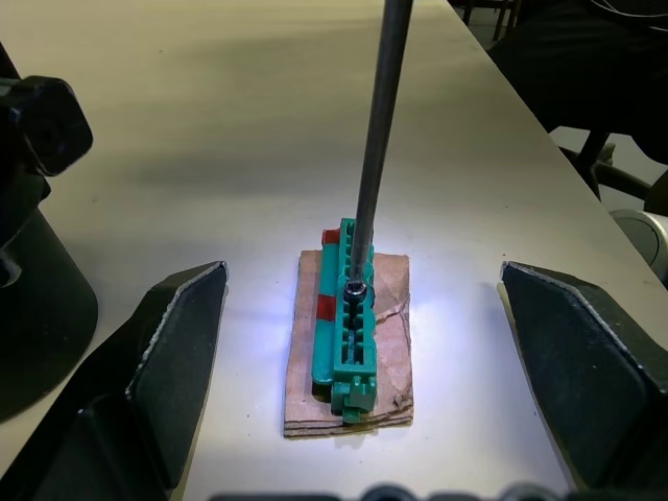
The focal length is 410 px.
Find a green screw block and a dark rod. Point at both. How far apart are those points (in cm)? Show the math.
Green screw block: pixel (344, 344), depth ≈ 8.2 cm
Dark rod: pixel (379, 125), depth ≈ 6.2 cm
Offset in the image plane ≈ 3.8 cm
Depth offset = 8.2 − 6.2 = 2.0 cm
Total distance = √(offset in the image plane² + depth offset²) = √(3.8² + 2.0²) = 4.3 cm
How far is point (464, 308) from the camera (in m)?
0.110
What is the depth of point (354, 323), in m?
0.088
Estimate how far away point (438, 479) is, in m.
0.082
